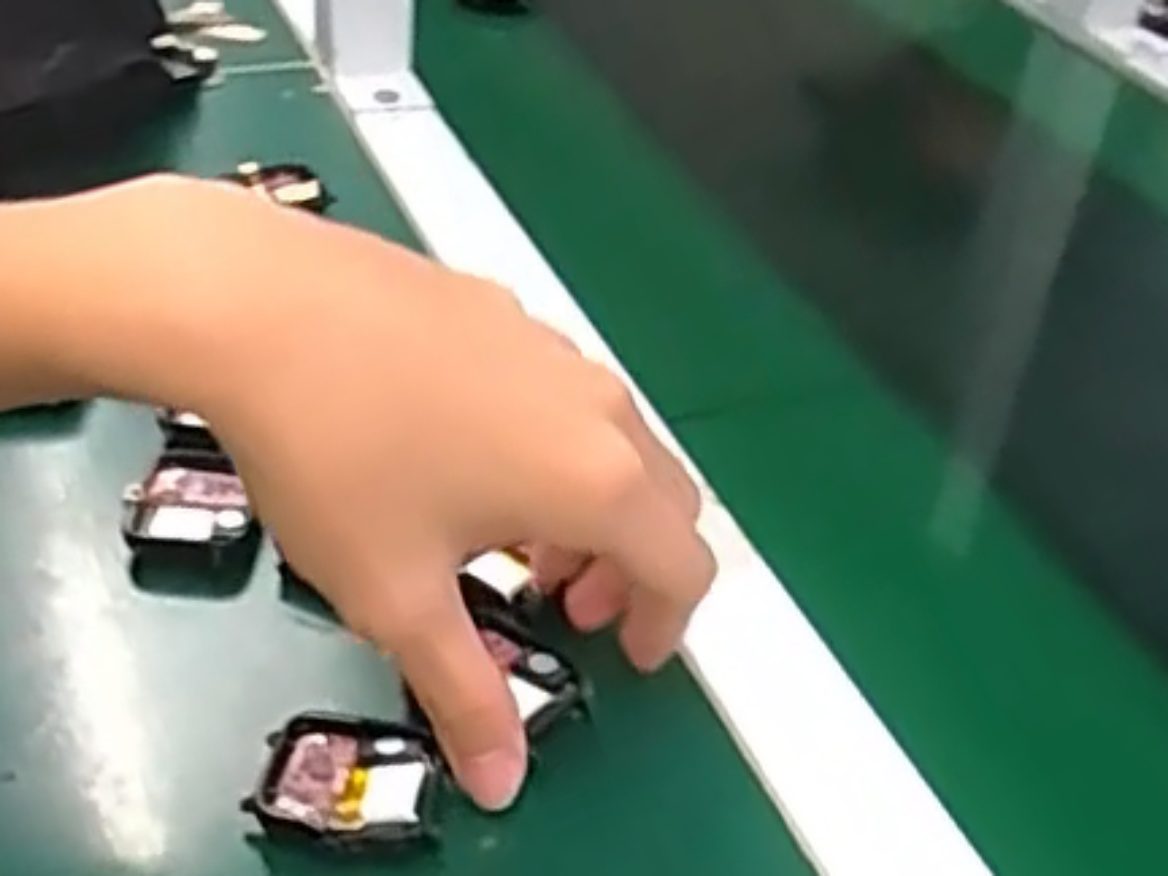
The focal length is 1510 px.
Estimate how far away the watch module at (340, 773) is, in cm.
37.8
